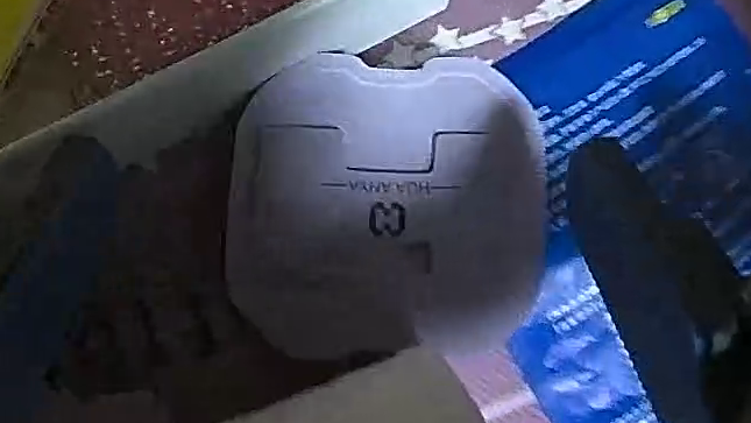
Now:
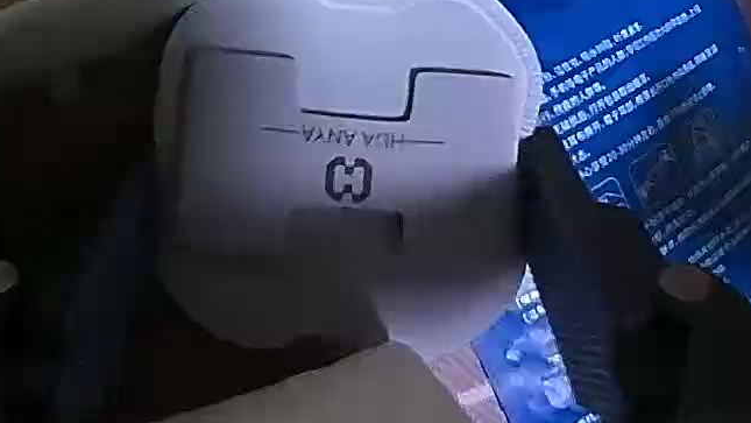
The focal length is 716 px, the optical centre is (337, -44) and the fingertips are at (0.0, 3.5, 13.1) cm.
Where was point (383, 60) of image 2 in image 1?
[412, 125]
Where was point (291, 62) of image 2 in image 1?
[337, 131]
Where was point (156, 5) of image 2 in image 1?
[220, 93]
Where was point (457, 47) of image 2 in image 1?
[467, 113]
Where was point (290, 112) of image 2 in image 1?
[339, 170]
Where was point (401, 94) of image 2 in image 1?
[426, 152]
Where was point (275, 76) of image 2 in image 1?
[326, 143]
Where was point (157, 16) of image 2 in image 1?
[224, 103]
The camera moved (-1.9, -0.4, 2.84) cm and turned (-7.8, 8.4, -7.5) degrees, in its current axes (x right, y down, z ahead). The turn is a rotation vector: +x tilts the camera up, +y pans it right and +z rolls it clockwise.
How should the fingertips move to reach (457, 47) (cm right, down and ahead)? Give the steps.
Same point in image 1: (467, 113)
Lens distortion: small
Without the rotation = (467, 113) rotated by (7.8, -8.4, 7.5) degrees = (345, 20)
Parallax in x = 345 - 457 = -112 px
Pixels from centre = 345 - 337 = 8 px
Depth = (focal length × move right - pixels from centre × move ahead) / parallax = (716 × (-1.9) - 8 × 2.84) / (-112) = (-1360.4 - 22.72) / (-112) = -1383.12 / (-112) = 12.3 cm
Right of the camera = (x - centre x) × depth / focal length = (457 - 337) × 12.3 / 716 = 2.1 cm
Down from the camera = (y - centre y) × depth / focal length = (47 - (-44)) × 12.3 / 716 = 1.6 cm
From the fingertips = (right, down, depth) - fingertips = (2.1, 1.6, 12.3) - (0.0, 3.5, 13.1) = (2.1, -1.9, -0.8) cm
If I closed now, would that point be between the fingertips? no
